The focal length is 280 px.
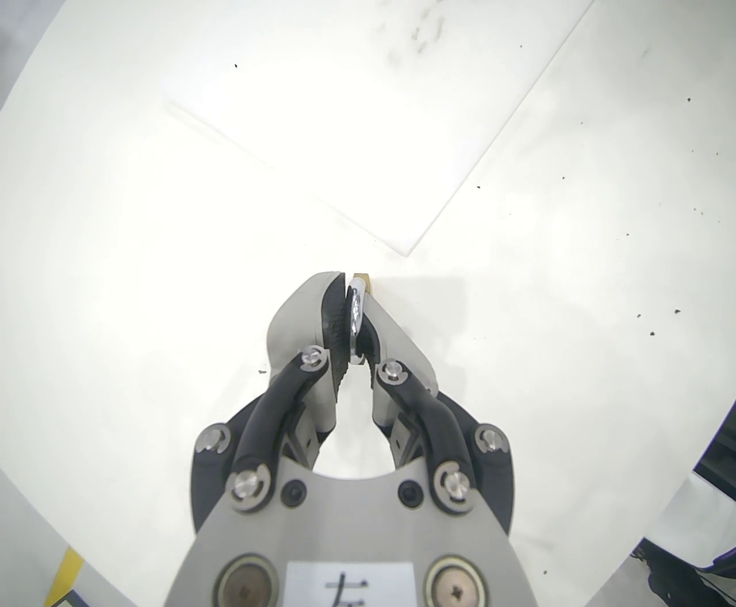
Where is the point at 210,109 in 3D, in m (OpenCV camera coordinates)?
(-0.095, -0.126, 0.171)

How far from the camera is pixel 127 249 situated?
17.9 centimetres

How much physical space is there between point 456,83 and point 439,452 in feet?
0.63

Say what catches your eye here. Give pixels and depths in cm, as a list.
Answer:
- lock (354, 312): 11.2 cm

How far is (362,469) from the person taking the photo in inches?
6.57

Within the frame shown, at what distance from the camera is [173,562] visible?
0.18 m

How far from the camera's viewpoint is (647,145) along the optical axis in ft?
0.48

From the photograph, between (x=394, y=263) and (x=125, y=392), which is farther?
(x=125, y=392)

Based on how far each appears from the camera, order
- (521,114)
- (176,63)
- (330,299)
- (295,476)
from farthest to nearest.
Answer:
(176,63), (521,114), (330,299), (295,476)

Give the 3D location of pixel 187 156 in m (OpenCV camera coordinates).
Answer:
(-0.111, -0.096, 0.173)

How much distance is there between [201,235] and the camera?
173 mm

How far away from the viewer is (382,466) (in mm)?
166

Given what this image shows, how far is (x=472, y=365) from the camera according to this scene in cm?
15.9

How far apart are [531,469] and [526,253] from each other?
127mm

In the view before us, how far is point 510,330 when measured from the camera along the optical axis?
15.6 centimetres

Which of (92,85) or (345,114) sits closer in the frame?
(345,114)

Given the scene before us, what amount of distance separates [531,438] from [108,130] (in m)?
0.35

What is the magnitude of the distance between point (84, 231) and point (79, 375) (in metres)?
0.10
